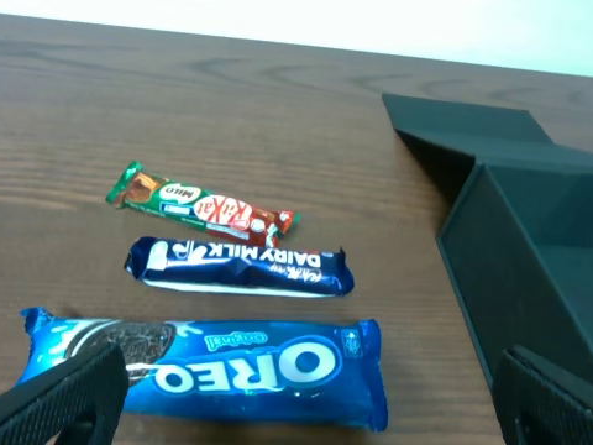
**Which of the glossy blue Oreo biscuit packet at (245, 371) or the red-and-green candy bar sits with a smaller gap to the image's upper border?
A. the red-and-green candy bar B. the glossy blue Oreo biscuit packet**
A

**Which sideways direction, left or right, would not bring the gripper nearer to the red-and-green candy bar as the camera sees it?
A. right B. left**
A

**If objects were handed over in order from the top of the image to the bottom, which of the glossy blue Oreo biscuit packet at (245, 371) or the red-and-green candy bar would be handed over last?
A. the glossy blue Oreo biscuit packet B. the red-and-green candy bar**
A

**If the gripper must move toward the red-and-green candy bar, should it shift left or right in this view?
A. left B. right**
A

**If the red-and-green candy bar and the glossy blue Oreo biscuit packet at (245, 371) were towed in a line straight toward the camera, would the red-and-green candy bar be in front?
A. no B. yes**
A

